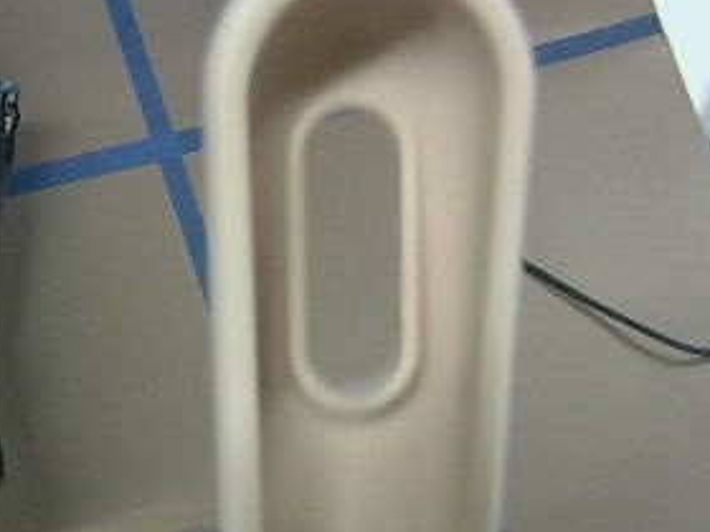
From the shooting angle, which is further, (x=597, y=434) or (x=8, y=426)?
(x=597, y=434)

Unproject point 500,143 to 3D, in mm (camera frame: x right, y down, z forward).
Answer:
(15, -13, 126)

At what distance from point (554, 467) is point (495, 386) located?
36.4cm

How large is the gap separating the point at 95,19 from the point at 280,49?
386mm

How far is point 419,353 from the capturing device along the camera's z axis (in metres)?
0.148

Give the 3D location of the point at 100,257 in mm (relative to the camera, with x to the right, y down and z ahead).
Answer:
(-100, -4, 455)

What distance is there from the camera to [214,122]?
119 mm

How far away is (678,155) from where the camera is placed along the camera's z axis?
563 millimetres

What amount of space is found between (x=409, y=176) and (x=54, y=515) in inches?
12.32

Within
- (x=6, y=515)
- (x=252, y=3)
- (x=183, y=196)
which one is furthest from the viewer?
(x=183, y=196)

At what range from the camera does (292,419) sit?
0.146 metres

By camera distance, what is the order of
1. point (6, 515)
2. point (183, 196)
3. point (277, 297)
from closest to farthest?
point (277, 297) → point (6, 515) → point (183, 196)

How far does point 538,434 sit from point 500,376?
365 mm

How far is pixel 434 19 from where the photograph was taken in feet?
0.415

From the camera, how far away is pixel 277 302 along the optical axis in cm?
13.9

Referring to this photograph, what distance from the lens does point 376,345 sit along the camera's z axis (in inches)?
18.78

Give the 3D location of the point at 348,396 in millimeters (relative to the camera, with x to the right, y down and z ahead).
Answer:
(-1, 16, 147)

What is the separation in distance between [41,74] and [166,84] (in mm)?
51

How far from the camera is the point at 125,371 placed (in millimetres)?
443

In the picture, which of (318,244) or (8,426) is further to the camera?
(318,244)

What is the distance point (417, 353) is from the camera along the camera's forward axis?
14.7 centimetres

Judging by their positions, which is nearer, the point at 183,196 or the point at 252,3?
the point at 252,3

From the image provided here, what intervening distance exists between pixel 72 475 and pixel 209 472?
5.2 centimetres
